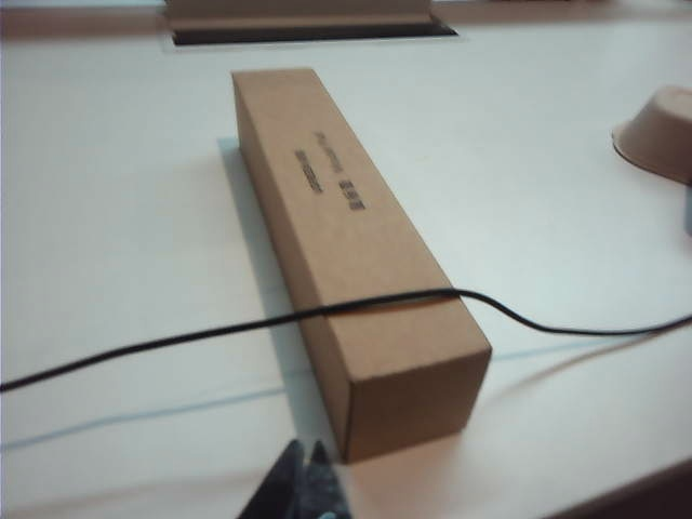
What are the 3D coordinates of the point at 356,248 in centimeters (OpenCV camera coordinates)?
(0.0, -0.6, 25.0)

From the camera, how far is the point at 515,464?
0.24 meters

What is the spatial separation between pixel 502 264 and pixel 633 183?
189 mm

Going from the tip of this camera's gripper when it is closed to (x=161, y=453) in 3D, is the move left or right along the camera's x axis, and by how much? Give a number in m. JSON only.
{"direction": "left", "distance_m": 0.082}

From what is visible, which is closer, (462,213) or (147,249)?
(147,249)

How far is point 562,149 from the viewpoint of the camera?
1.566ft

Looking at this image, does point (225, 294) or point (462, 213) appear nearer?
point (225, 294)

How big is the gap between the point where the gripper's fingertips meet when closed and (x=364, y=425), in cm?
12.8

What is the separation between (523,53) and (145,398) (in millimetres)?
626

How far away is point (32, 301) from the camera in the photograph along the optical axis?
0.948 feet

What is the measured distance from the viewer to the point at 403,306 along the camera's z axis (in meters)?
0.22

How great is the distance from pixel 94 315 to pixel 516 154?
375mm

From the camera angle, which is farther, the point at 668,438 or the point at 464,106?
the point at 464,106

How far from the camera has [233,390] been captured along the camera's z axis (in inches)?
10.19

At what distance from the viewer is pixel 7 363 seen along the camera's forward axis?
258 millimetres

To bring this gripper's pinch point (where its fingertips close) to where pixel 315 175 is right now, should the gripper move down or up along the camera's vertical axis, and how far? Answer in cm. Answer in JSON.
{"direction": "up", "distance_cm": 8.9}

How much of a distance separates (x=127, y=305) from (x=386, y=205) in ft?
0.54

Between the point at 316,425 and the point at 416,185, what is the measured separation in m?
0.23

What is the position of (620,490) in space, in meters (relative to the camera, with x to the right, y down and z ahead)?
(0.129, 0.112, 0.240)

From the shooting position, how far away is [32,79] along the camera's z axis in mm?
480

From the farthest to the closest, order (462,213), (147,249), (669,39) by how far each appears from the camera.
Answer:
(669,39), (462,213), (147,249)

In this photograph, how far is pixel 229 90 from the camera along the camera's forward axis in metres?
0.50

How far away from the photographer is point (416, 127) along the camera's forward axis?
48.3cm

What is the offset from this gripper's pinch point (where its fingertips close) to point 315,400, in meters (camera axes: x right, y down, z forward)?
(-0.012, 0.036, 0.164)

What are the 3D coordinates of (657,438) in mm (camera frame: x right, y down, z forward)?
(160, 94, 261)

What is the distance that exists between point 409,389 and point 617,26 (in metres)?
0.82

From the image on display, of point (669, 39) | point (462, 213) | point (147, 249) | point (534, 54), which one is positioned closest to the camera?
point (147, 249)
